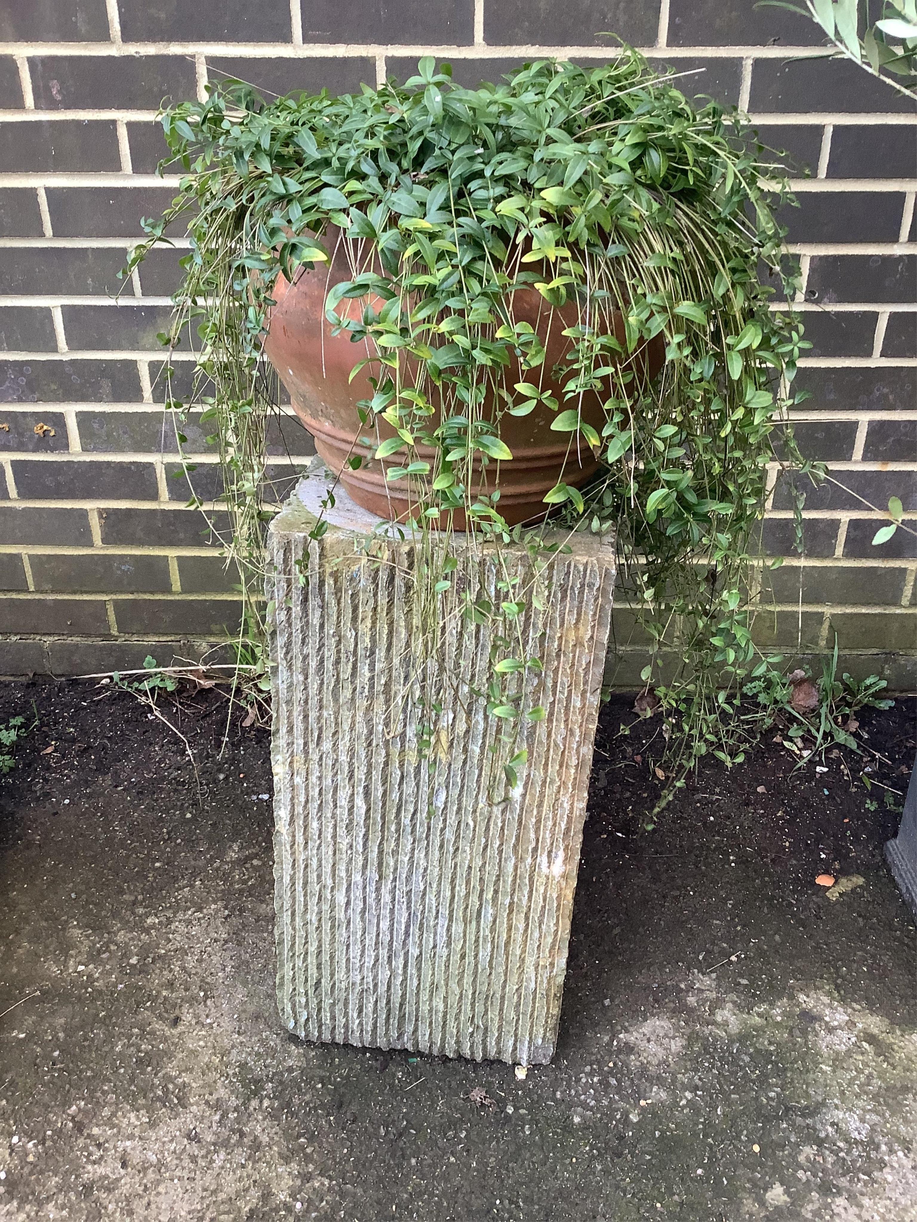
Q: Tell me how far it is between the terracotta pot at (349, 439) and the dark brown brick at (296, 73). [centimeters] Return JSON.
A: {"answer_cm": 88}
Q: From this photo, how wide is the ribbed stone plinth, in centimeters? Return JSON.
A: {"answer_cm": 36}
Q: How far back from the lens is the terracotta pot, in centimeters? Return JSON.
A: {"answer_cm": 123}
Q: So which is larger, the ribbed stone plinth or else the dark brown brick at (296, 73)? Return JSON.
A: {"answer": "ribbed stone plinth"}
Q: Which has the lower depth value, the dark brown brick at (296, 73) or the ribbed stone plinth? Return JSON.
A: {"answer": "ribbed stone plinth"}
